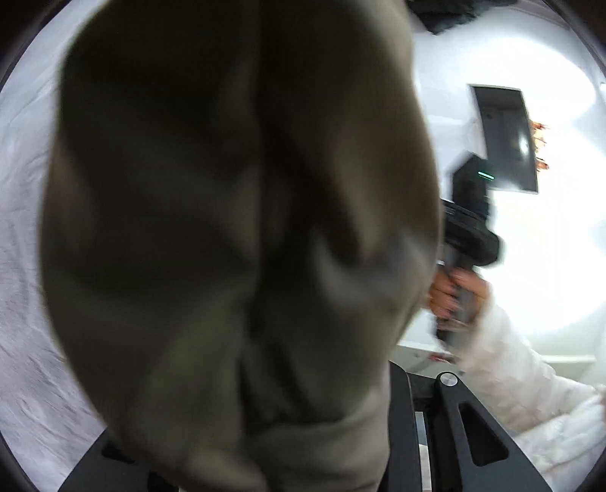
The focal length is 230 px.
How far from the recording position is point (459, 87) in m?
1.037

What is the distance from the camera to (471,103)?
3.402 ft

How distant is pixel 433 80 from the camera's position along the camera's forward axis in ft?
3.679

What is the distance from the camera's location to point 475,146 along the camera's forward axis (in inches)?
45.10

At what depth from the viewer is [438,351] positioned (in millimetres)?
1247

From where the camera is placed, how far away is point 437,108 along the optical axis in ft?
3.914

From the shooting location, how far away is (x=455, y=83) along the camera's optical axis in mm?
1039

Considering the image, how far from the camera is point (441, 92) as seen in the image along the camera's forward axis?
1127mm

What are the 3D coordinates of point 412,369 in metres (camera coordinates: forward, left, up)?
(1.387, -0.751, -0.776)

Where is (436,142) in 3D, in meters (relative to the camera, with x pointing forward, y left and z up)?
(1.287, -0.906, 0.799)

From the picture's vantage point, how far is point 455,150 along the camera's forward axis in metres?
1.231

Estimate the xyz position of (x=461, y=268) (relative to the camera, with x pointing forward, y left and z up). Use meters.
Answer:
(0.272, -0.216, -0.014)
